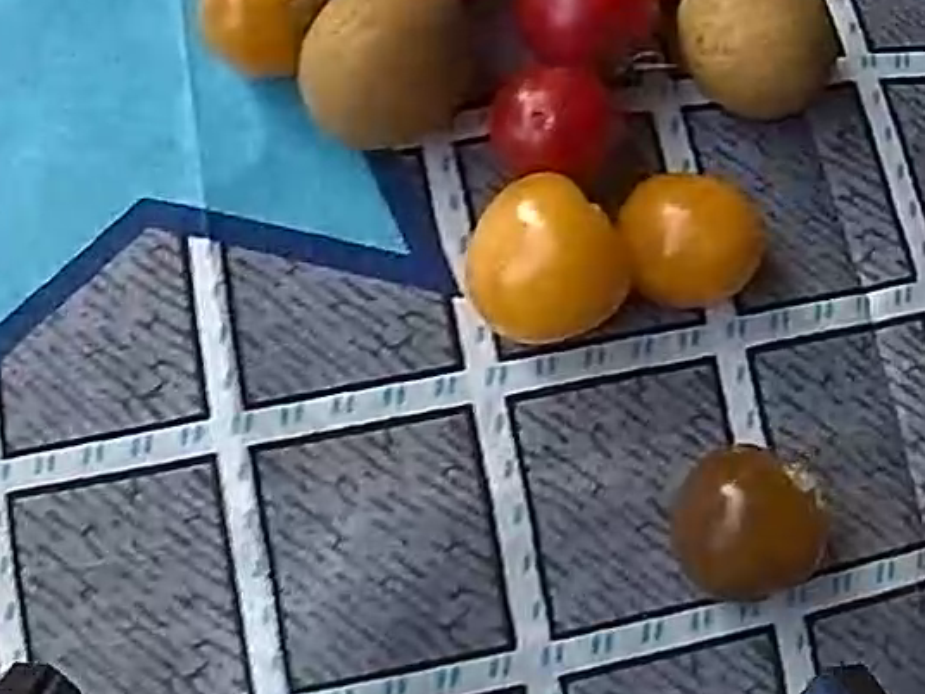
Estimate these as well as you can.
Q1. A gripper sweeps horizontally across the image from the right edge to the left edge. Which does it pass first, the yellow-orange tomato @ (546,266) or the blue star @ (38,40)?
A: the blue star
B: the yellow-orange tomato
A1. B

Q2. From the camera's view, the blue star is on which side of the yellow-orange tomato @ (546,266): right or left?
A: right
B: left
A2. B

